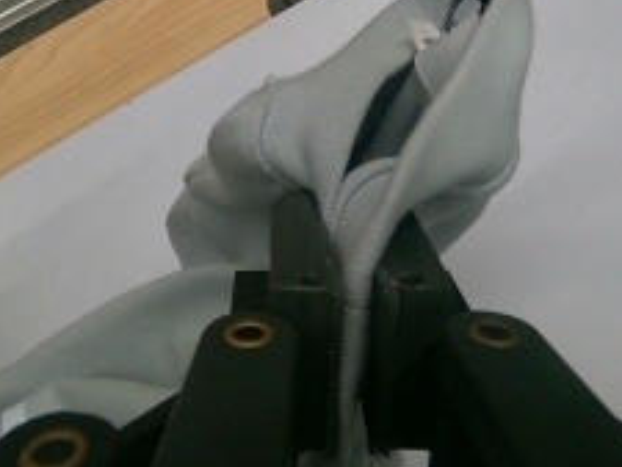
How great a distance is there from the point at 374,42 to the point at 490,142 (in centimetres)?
3.3

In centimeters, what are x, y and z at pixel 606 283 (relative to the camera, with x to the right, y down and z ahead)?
(16.7, 2.8, 35.3)

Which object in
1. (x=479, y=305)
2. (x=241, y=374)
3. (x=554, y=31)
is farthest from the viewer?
(x=554, y=31)

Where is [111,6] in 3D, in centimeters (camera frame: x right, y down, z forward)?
(-14.6, -16.6, 42.1)

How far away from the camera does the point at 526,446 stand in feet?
0.184

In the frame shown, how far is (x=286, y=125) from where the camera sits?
11.3 centimetres

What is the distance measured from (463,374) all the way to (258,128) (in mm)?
65

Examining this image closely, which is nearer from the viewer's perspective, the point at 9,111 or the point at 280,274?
the point at 280,274

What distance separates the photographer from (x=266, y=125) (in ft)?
0.374

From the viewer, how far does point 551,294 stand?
13.80 inches

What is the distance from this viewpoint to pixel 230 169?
0.132m

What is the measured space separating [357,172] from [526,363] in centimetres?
4.7

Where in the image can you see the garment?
(377, 150)

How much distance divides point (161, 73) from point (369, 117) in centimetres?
32.3

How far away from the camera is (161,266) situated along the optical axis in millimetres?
345

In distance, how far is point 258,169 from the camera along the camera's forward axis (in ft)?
0.398

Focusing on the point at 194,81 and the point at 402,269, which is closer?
the point at 402,269

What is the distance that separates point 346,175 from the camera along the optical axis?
107 mm
